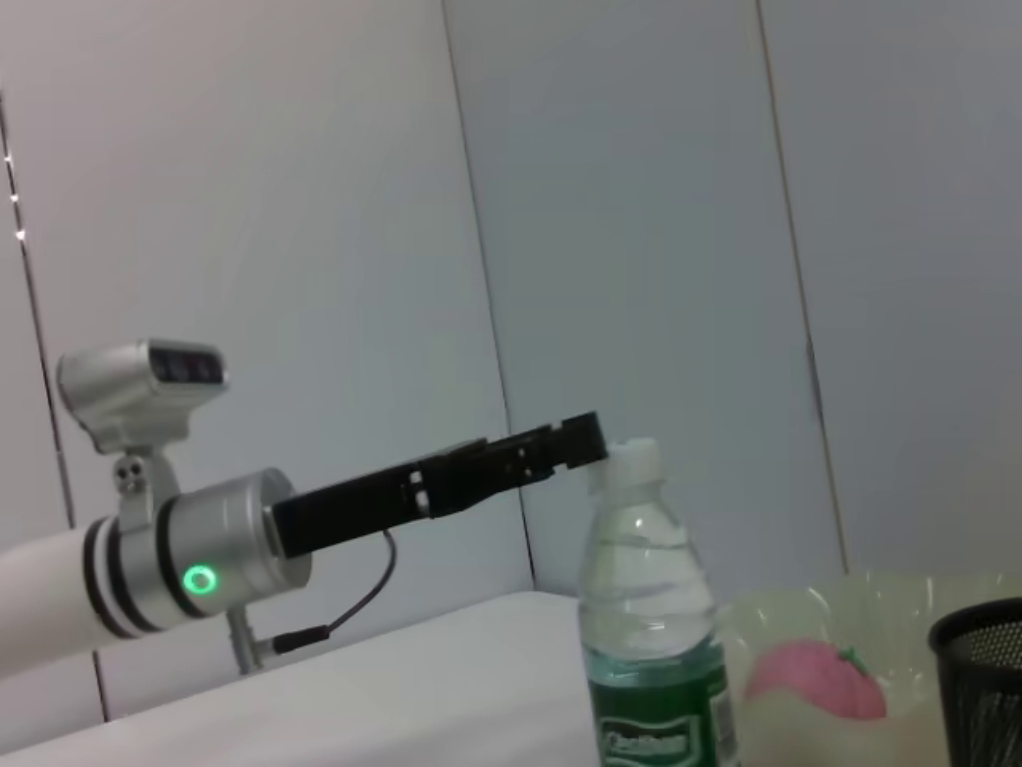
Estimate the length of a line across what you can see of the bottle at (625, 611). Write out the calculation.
True span ≈ 5.5 cm
Edge pixels: (579, 619), (710, 599)
Span in pixels = sqrt((710 - 579)^2 + (619 - 599)^2) = 133 px
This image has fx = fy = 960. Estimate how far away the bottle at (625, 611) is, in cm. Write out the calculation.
Depth = focal length * true span / span in pixels = 960 * 5.5 / 133 = 39.7 cm
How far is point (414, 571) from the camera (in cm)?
90.6
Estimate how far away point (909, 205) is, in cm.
55.5
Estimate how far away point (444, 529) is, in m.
0.92
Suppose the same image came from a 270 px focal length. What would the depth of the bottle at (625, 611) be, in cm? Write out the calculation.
Depth = focal length * true span / span in pixels = 270 * 5.5 / 133 = 11.2 cm
